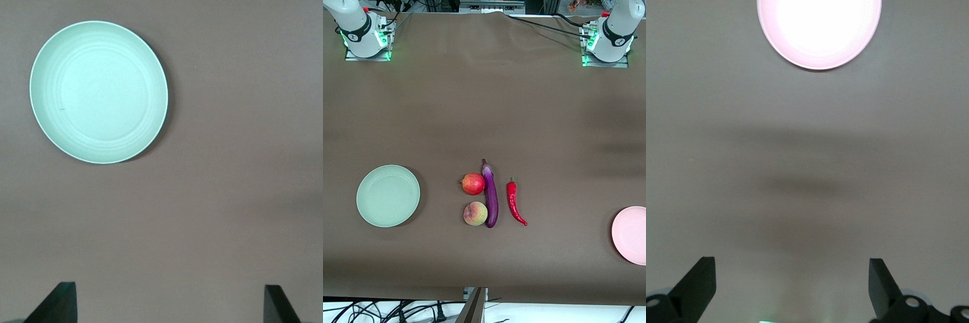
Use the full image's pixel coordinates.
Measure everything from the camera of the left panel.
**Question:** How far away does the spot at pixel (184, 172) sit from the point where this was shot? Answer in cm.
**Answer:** About 57 cm.

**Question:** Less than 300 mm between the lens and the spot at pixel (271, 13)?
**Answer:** no

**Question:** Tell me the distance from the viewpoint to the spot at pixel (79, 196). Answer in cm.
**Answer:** Maybe 60 cm.

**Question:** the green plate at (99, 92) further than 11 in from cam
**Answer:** yes

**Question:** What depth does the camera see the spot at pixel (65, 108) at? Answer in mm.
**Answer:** The depth is 564 mm.

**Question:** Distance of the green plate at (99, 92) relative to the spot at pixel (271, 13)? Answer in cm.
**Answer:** Roughly 31 cm.

